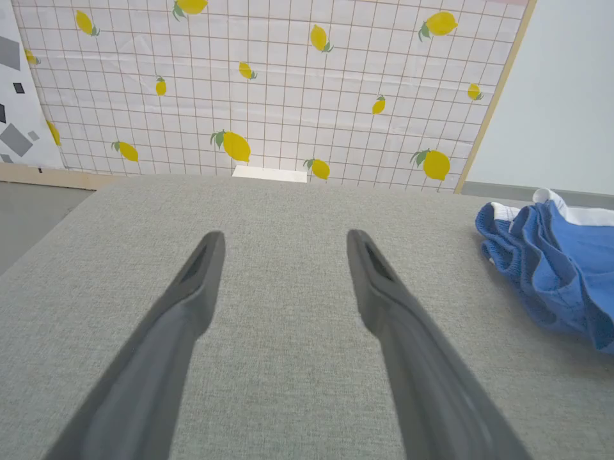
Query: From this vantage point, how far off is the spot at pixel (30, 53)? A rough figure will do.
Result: Approx. 74 cm.
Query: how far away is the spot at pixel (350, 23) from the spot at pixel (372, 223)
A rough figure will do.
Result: Approx. 62 cm.
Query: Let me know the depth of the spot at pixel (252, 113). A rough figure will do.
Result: Approx. 87 cm.
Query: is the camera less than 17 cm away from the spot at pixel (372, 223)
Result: No.
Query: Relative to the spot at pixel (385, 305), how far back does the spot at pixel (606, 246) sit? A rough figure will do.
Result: Approx. 18 cm.
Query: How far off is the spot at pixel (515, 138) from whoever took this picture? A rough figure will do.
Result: Approx. 111 cm.
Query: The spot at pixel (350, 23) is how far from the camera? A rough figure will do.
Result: Approx. 75 cm.
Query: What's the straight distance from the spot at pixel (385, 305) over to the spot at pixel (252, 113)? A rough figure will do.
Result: Approx. 86 cm.
